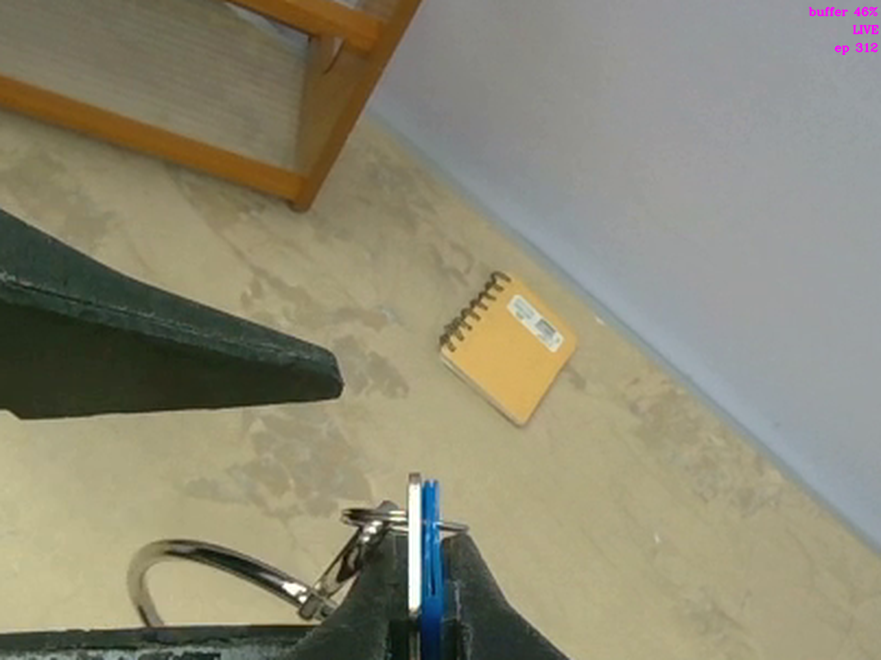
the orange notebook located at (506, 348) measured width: 0.09 meters
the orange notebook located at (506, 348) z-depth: 0.63 meters
